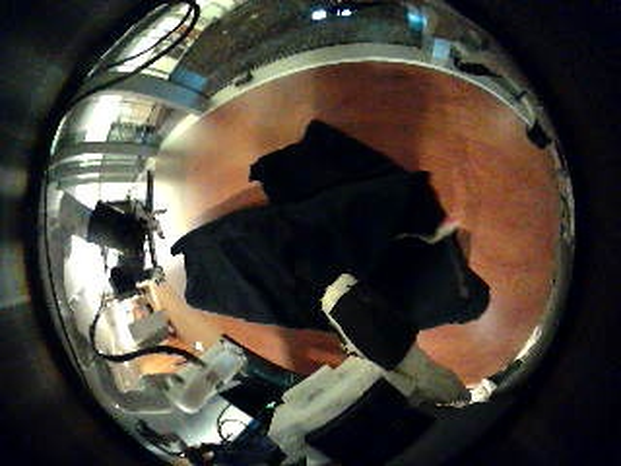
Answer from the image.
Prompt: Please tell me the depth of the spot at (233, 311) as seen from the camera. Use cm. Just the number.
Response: 26.7

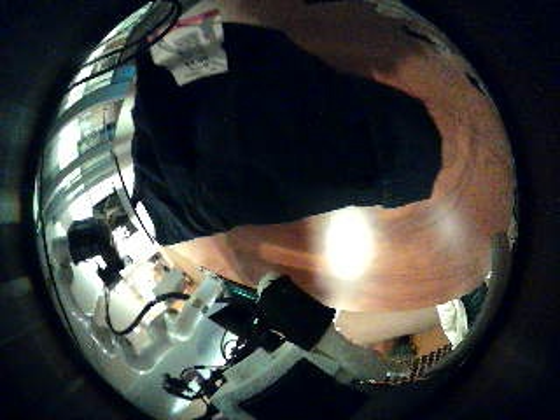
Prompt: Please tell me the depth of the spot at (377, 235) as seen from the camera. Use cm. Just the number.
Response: 11.1

